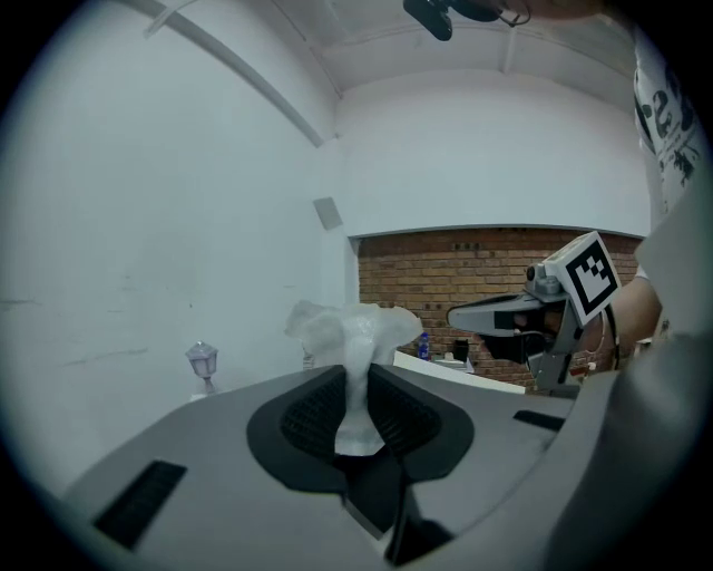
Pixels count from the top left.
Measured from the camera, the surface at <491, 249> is 107.3 centimeters away.
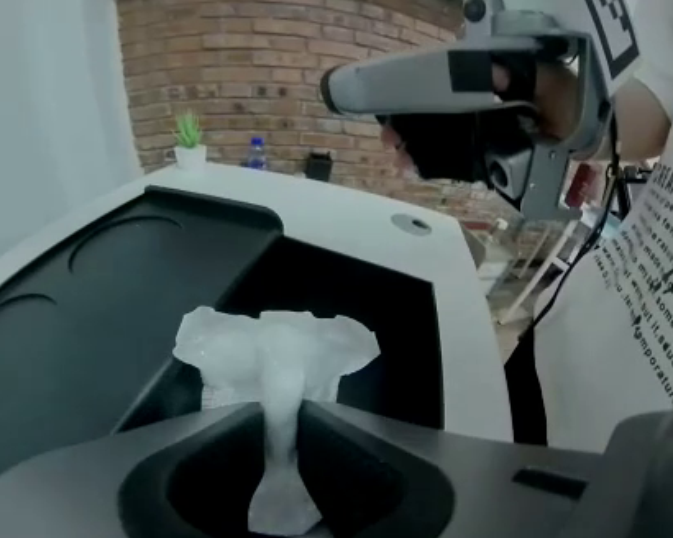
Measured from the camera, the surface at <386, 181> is 135.9 centimeters away.
